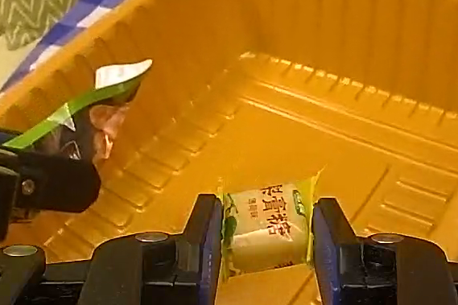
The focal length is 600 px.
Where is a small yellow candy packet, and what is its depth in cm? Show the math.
Location: (270, 224)
Edges: (265, 187), (279, 268)
Size in pixels = √((279 − 265)² + (268 − 187)²) = 82 px
Actual size ≈ 2.0 cm
Distance from the camera = focal length × actual size ÷ size in pixels = 600 × 2.0 ÷ 82 = 14.6 cm
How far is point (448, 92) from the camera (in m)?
0.300
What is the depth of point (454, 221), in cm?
17.7
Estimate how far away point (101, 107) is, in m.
0.216
